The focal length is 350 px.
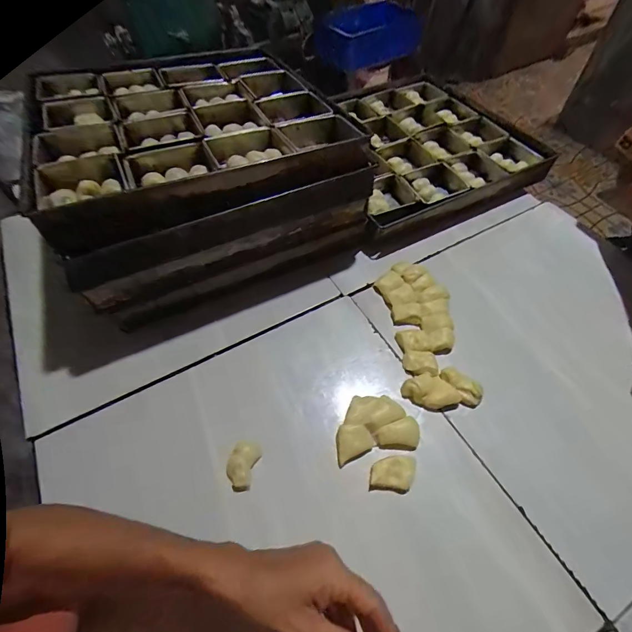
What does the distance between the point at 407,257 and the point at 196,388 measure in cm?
45.8

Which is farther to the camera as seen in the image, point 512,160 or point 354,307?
point 512,160

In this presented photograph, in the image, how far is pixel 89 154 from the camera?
1.601 feet

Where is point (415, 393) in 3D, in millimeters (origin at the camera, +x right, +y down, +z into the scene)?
(139, 109, 494)

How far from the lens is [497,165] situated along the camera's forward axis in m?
0.77

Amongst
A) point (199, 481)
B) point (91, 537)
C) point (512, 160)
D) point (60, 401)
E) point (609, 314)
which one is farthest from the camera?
point (512, 160)

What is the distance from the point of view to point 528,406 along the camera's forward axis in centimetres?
64.9

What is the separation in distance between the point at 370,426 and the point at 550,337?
395 millimetres

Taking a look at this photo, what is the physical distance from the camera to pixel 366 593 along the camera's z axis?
11.31 inches

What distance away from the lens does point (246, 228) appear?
506 mm

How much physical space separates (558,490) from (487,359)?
0.814 feet

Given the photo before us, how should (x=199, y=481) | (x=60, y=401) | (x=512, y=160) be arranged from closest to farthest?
(x=60, y=401) → (x=199, y=481) → (x=512, y=160)

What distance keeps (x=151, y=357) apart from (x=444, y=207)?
584 millimetres

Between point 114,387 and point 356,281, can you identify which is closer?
point 114,387

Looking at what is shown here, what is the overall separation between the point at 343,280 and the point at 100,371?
420mm

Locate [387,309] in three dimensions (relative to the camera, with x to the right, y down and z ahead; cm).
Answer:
(12.1, -1.2, 59.8)

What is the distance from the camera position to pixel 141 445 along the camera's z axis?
2.166 feet

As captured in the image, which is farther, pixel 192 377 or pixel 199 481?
pixel 199 481

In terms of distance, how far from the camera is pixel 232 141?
533 mm

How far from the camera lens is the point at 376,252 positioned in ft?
2.22

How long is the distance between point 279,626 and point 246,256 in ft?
1.47

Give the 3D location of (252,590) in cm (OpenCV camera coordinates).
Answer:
(-4.9, 21.4, 27.4)

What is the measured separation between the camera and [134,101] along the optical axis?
603 millimetres
